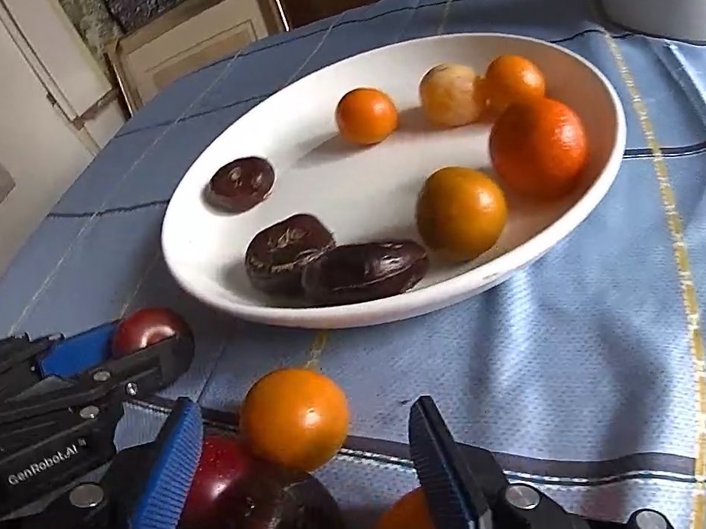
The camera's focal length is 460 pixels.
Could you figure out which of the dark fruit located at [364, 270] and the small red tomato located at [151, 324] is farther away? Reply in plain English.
In terms of distance to the camera, between the dark fruit located at [364, 270] and the small red tomato located at [151, 324] the larger belongs to the small red tomato.
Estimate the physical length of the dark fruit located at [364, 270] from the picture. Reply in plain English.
End to end, the dark fruit located at [364, 270] spans about 4.7 cm.
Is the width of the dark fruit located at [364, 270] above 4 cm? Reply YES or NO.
NO
